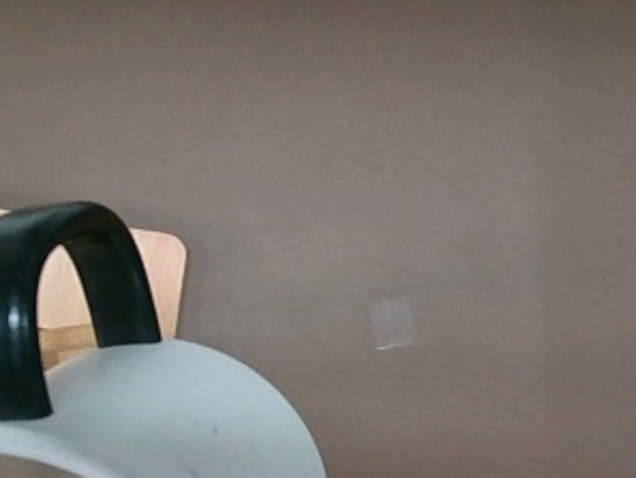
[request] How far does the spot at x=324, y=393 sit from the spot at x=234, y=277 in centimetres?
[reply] 8.6cm
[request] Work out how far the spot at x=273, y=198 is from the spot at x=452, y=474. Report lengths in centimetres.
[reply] 19.6cm
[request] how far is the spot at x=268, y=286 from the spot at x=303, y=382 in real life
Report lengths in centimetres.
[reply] 6.0cm
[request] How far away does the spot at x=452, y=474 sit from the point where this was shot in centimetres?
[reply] 48.2cm
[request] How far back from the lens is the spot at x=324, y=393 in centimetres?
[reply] 48.4cm
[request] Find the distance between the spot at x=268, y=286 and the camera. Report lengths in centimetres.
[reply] 49.0cm
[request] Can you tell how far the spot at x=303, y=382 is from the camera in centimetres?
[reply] 48.4cm
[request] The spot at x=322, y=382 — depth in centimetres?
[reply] 48.4cm
